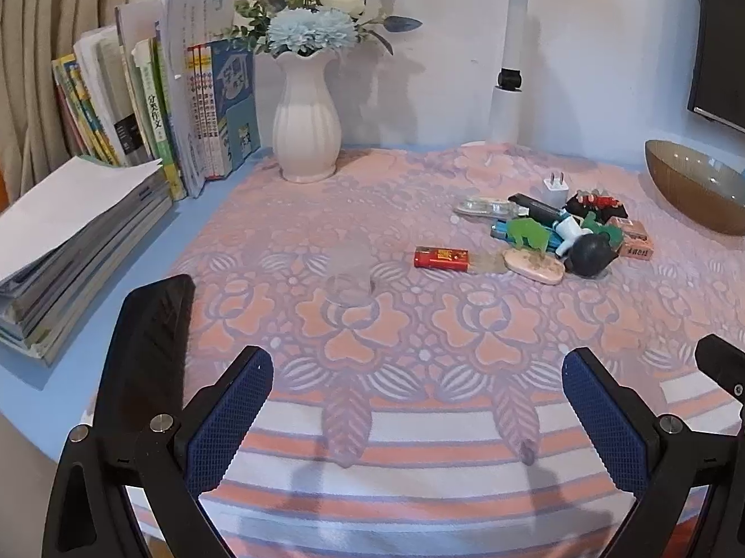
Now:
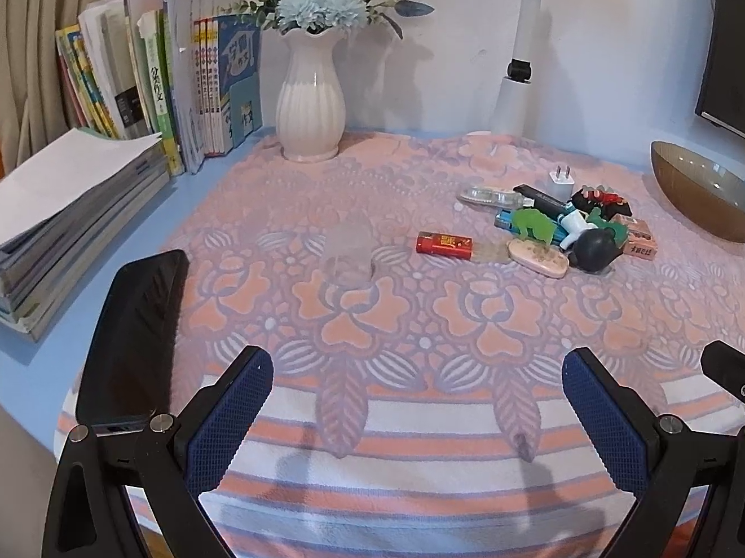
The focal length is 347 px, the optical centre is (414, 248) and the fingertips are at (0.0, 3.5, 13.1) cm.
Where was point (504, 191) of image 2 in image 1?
[499, 201]
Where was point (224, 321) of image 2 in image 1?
[232, 342]
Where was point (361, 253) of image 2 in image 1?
[360, 271]
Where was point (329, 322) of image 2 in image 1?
[332, 338]
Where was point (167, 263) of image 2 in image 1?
[174, 287]
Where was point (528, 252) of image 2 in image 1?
[524, 260]
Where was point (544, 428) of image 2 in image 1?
[543, 432]
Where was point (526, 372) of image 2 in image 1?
[524, 378]
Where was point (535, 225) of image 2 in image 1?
[530, 234]
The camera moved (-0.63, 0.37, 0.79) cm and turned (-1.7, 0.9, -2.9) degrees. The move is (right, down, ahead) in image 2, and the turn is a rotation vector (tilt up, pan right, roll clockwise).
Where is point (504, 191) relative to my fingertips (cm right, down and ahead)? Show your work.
Match in image 1: (499, 201)
Lens distortion: small
With the camera's turn undone = (499, 201) rotated by (1.7, -0.9, 2.9) degrees = (496, 195)
Parallax in x = 496 - 504 = -8 px, too small to triangulate
Depth by eye ~ 34.0 cm
Right of the camera ~ 9.1 cm
Down from the camera ~ -5.8 cm
From the fingertips = (right, down, depth) - fingertips = (9.1, -5.8, 34.0) - (0.0, 3.5, 13.1) = (9.1, -9.3, 20.9) cm
Between the fingers? no
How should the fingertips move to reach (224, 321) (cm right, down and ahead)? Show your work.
Match in image 1: (232, 342)
Lens distortion: too large to triangulate
Depth by eye ~ 19.8 cm
Right of the camera ~ -12.4 cm
Down from the camera ~ 4.7 cm
From the fingertips = (right, down, depth) - fingertips = (-12.4, 4.7, 19.8) - (0.0, 3.5, 13.1) = (-12.4, 1.2, 6.7) cm
Between the fingers? no
